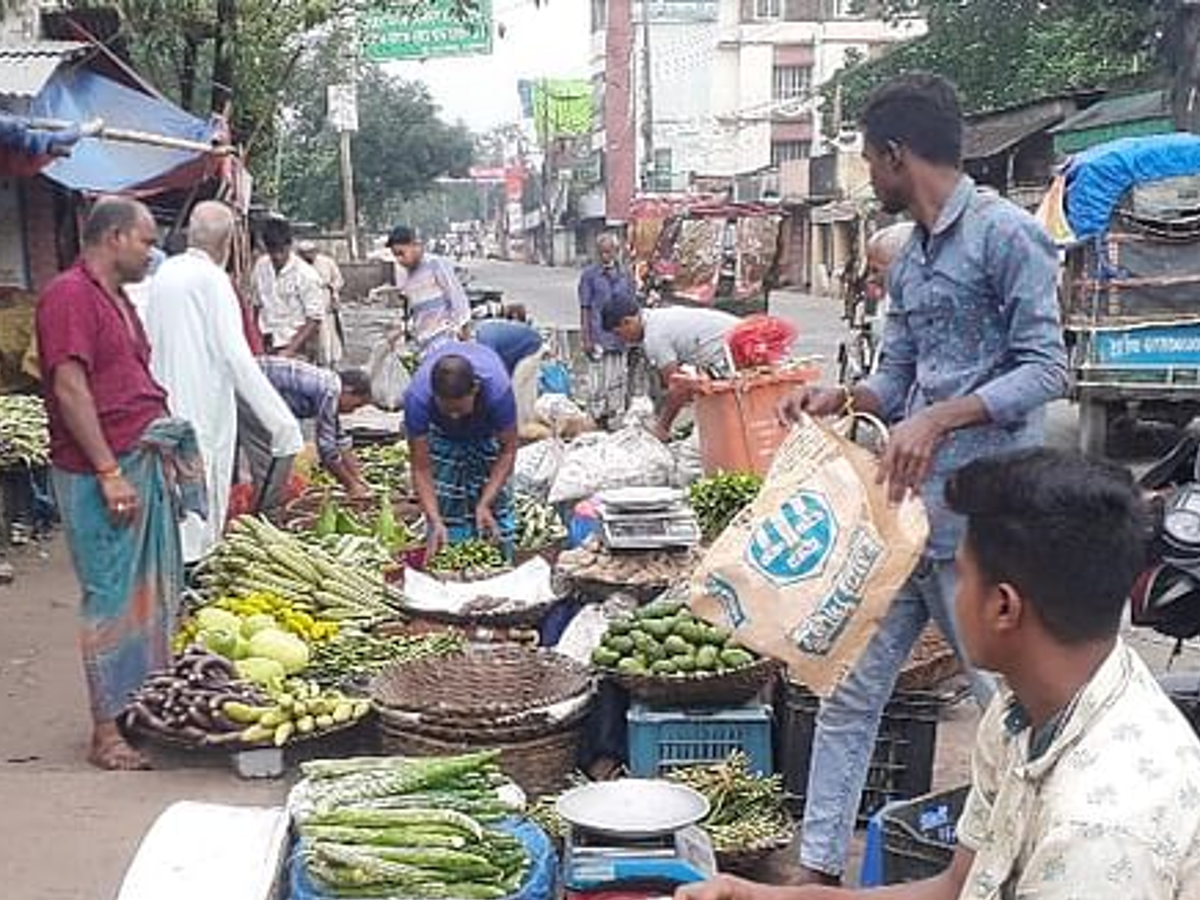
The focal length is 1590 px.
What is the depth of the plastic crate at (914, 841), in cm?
414.5
